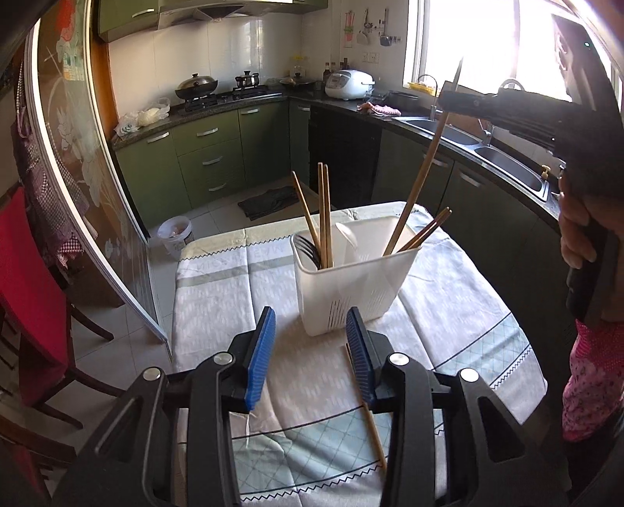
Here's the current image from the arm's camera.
Compute the norm of the vector from the pale blue-and-white patterned cloth at pixel (218, 296) to the white plastic utensil caddy at pixel (351, 281). Report lengths in millimeters. Number only.
Answer:
252
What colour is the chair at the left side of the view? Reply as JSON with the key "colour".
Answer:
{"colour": "red"}
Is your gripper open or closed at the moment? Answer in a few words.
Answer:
Open
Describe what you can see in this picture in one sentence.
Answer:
A black two-fingered gripper with blue pads reaches over a cloth-covered table holding a white container of chopsticks and utensils, with another gripper held by a person on the right and a kitchen with green cabinets behind.
